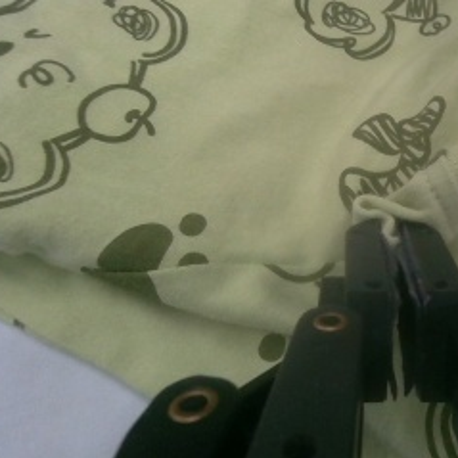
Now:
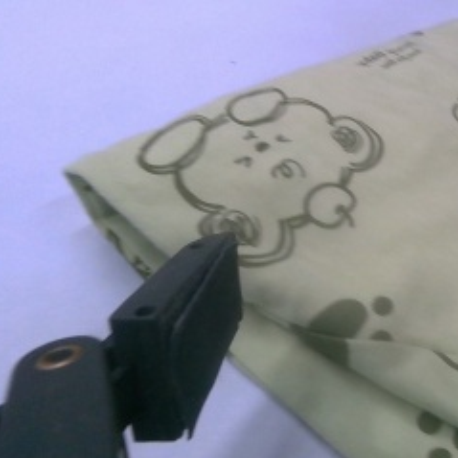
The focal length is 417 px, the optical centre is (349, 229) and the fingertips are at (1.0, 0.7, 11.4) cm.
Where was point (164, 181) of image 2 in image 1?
out of view
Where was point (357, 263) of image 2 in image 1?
[158, 178]
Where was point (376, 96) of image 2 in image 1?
out of view
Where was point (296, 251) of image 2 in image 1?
[70, 178]
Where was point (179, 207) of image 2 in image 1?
out of view
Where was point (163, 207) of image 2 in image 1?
out of view
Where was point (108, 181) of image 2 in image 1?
out of view
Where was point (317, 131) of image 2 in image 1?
[89, 17]
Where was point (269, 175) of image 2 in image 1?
[16, 85]
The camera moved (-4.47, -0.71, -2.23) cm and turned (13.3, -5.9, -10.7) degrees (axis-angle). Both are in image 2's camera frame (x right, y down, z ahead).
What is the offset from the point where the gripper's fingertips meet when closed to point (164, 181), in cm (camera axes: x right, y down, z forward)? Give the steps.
In image 1: out of view, so can't triangulate
Estimated depth: about 14.3 cm
Right of the camera = (x - centre x) * depth / focal length = (164 - 349) * 14.3 / 417 = -6.3 cm
Down from the camera = (y - centre y) * depth / focal length = (181 - 229) * 14.3 / 417 = -1.6 cm
From the fingertips = (right, down, depth) - fingertips = (-6.3, -1.6, 14.3) - (1.0, 0.7, 11.4) = (-7.3, -2.3, 2.9) cm
Between the fingers? no
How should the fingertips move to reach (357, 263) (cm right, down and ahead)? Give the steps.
In image 1: (158, 178)
Lens distortion: small
Corrected for the turn = (158, 178) rotated by (-13.3, 5.9, 10.7) degrees = (213, 246)
Parallax in x = 213 - 357 = -144 px
Pixels from centre = 213 - 349 = -136 px
Depth = (focal length * move right - pixels from centre * move ahead) / parallax = (417 * (-4.47) - (-136) * (-2.23)) / (-144) = (-1863.99 - 303.28) / (-144) = -2167.27 / (-144) = 15.1 cm
Right of the camera = (x - centre x) * depth / focal length = (357 - 349) * 15.1 / 417 = 0.3 cm
Down from the camera = (y - centre y) * depth / focal length = (263 - 229) * 15.1 / 417 = 1.2 cm
From the fingertips = (right, down, depth) - fingertips = (0.3, 1.2, 15.1) - (1.0, 0.7, 11.4) = (-0.7, 0.5, 3.7) cm
Between the fingers? no
